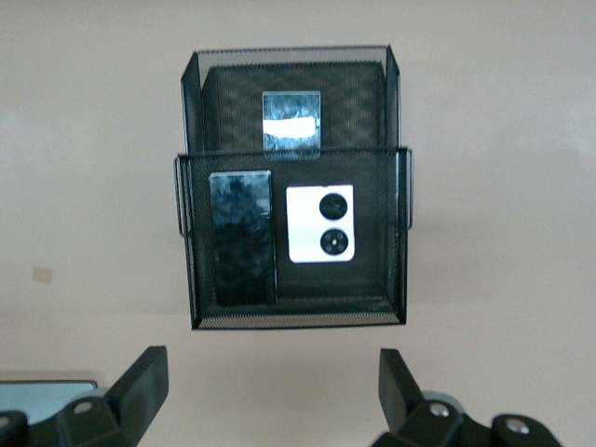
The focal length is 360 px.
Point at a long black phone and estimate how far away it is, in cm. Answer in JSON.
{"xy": [242, 237], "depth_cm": 42.3}
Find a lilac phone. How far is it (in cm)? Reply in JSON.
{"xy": [319, 223], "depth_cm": 41.3}
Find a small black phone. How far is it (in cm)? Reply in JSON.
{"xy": [291, 122], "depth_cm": 46.2}
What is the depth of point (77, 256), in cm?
55.6
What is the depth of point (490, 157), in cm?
53.6
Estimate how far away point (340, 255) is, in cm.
41.8
